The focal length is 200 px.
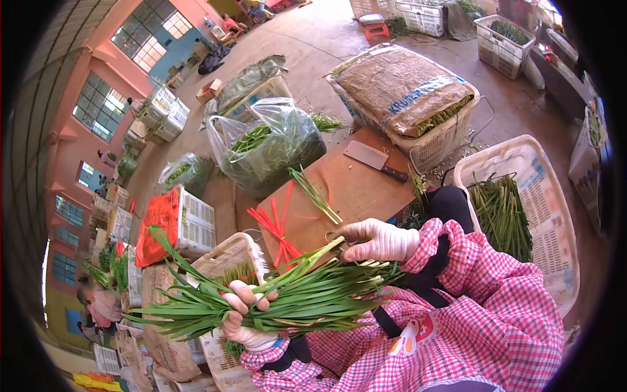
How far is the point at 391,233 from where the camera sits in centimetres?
28.7

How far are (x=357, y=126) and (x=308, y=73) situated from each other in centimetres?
101.7

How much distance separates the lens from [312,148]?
999 millimetres

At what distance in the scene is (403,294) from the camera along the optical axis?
0.44 m

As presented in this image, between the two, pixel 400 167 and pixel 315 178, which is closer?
pixel 400 167

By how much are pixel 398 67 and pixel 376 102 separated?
8.90 inches

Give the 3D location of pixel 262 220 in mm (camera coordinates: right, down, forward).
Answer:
(-182, 117, 806)

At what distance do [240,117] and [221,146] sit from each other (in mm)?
484

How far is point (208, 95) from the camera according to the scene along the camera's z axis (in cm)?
241.7

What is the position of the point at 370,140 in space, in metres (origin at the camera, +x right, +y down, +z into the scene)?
(0.247, -0.199, 0.739)

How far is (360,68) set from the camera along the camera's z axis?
31.11 inches

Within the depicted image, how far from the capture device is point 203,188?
1566 mm

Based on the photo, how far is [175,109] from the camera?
2.66 m

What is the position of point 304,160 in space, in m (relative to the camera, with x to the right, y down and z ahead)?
(-0.011, -0.154, 1.013)

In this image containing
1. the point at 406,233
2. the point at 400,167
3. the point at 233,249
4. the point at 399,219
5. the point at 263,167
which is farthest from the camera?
the point at 263,167

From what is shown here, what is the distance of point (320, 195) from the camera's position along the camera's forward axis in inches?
28.61

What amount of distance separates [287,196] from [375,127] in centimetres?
47.7

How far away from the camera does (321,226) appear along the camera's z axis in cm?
69.1

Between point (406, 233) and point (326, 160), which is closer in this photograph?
point (406, 233)

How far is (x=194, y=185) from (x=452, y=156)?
172.6 cm

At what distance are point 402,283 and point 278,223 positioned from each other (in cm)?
141.2

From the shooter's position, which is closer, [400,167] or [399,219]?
[400,167]

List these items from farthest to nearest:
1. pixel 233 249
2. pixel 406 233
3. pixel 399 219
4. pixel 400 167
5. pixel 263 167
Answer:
pixel 263 167 → pixel 233 249 → pixel 399 219 → pixel 400 167 → pixel 406 233
